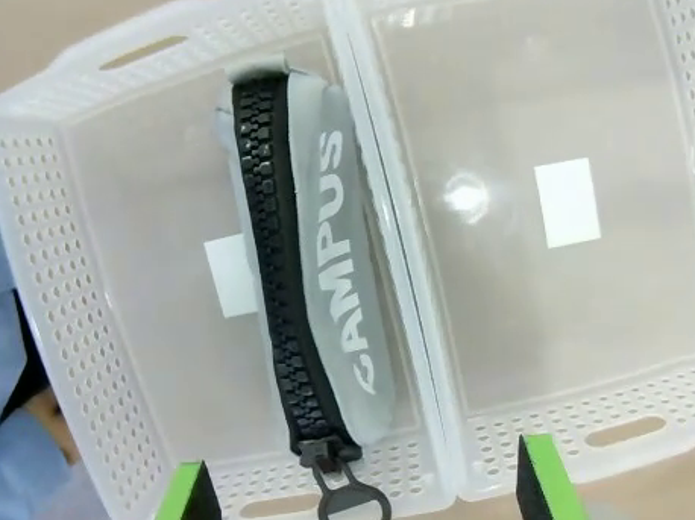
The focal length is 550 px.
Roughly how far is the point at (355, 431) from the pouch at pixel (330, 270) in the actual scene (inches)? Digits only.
3.2

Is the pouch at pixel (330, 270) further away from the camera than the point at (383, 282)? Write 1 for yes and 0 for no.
0

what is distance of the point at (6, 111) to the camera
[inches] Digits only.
10.4

